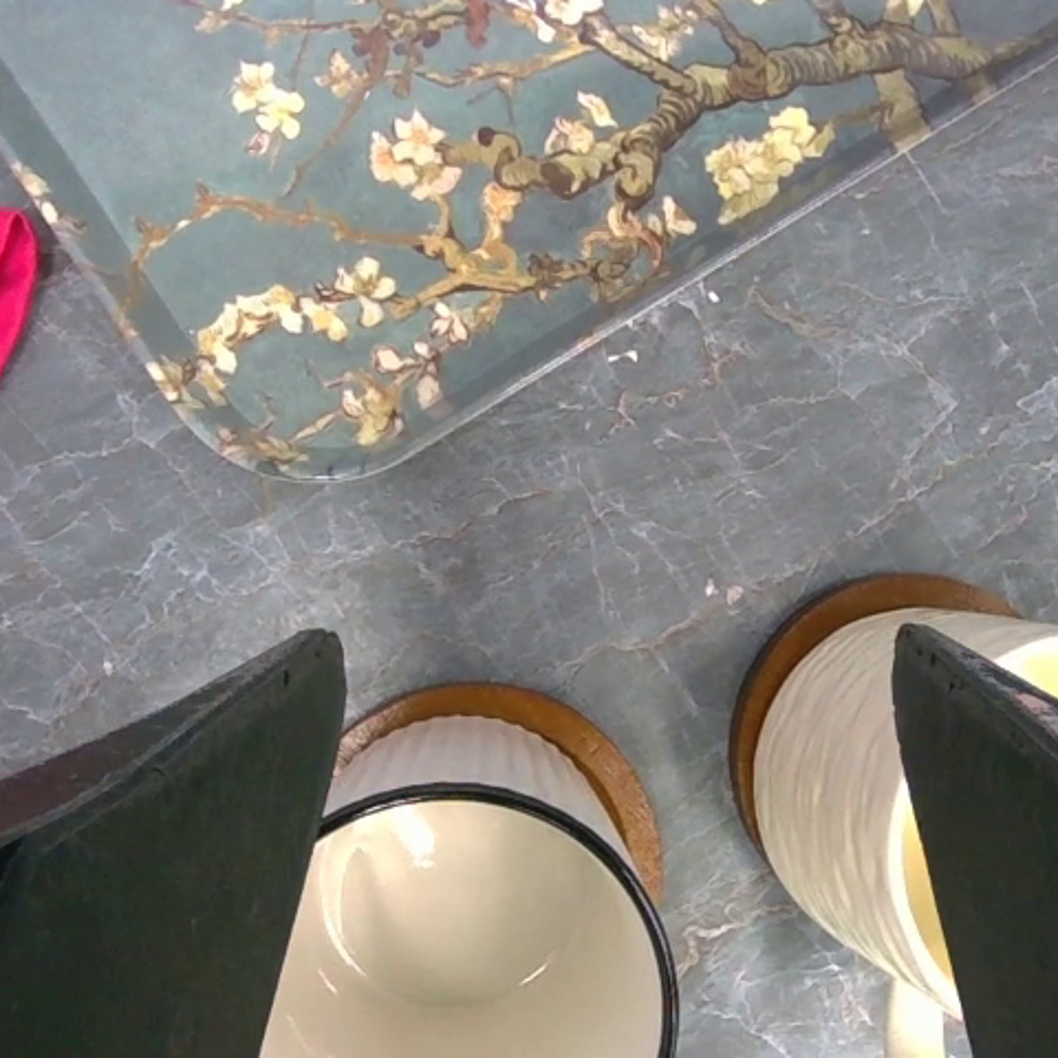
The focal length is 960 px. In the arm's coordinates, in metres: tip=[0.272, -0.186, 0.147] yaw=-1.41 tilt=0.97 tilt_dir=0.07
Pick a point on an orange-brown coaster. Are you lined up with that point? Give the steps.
Orange-brown coaster: pixel (523, 706)
Going straight down, the gripper lands at: (561, 631)
Gap right in the picture ≈ -0.012 m
Gap up in the picture ≈ -0.021 m
Picture right, in the arm's axes = (cos(yaw), sin(yaw)) = (cos(-1.41), sin(-1.41)) = (0.160, -0.987)
Picture up, in the arm's axes = (-sin(yaw), cos(yaw)) = (0.987, 0.160)
Move = gap right · picture right + gap up · picture up = -0.012 · (0.160, -0.987) + (-0.021) · (0.987, 0.160) = (-0.023, 0.008) m
Target = tip + move = (0.272, -0.186) + (-0.023, 0.008) = (0.249, -0.178) m
Length of the move = √((-0.023)² + 0.008²) = 0.024 m
Lined up (within 0.02 m)? 0.024 ≥ 0.02, so no
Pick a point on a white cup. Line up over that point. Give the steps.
White cup: pixel (477, 948)
Going straight down, the gripper lands at: (561, 631)
Gap right in the picture ≈ -0.024 m
Gap up in the picture ≈ -0.087 m
Picture right, in the arm's axes = (cos(yaw), sin(yaw)) = (cos(-1.41), sin(-1.41)) = (0.160, -0.987)
Picture up, in the arm's axes = (-sin(yaw), cos(yaw)) = (0.987, 0.160)
Move = gap right · picture right + gap up · picture up = -0.024 · (0.160, -0.987) + (-0.087) · (0.987, 0.160) = (-0.090, 0.010) m
Target = tip + move = (0.272, -0.186) + (-0.090, 0.010) = (0.182, -0.176) m
Length of the move = √((-0.090)² + 0.010²) = 0.091 m
Lined up before the move (within 0.02 m)? 0.091 ≥ 0.02, so no
